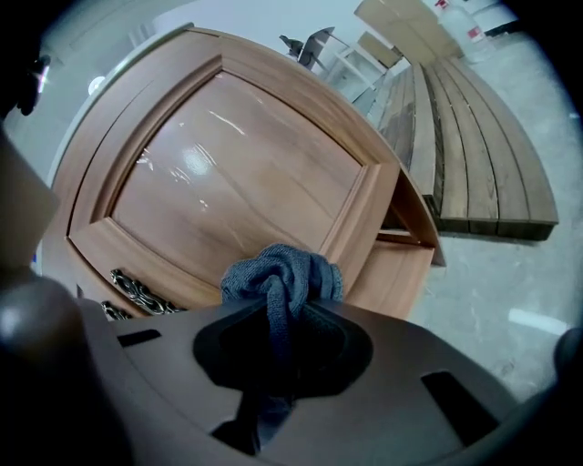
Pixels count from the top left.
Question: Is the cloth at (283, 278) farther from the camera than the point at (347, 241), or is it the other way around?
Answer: the point at (347, 241)

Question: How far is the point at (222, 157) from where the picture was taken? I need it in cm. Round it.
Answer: 9 cm

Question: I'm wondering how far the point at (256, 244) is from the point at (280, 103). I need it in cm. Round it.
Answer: 13 cm

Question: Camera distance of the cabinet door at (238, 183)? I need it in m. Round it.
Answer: 0.10 m

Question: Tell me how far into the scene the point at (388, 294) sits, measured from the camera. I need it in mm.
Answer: 283 mm

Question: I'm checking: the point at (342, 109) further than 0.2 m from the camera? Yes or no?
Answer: no

